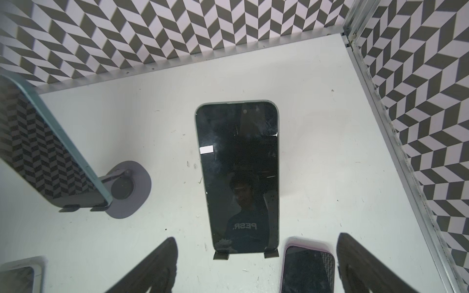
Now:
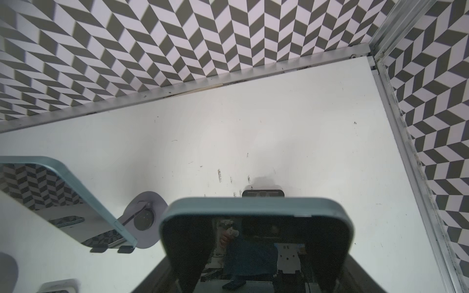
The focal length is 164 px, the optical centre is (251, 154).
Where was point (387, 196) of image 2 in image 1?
[364, 156]
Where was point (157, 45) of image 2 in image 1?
[140, 13]
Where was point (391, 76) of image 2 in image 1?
[364, 54]
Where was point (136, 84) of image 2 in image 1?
[118, 59]
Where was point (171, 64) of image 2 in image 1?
[154, 36]
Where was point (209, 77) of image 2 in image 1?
[193, 54]
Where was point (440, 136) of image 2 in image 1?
[409, 101]
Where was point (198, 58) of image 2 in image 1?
[181, 32]
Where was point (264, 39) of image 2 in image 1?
[245, 13]
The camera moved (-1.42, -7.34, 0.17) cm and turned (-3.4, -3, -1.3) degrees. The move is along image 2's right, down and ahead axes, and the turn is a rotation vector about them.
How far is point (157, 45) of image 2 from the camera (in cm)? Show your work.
Same point in image 1: (140, 13)
Lens distortion: small, but non-square pixels can throw off triangulation
Estimated depth ~ 26.4 cm
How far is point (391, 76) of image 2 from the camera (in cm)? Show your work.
Same point in image 1: (364, 54)
Lens distortion: small, but non-square pixels can throw off triangulation
Estimated depth ~ 34.2 cm
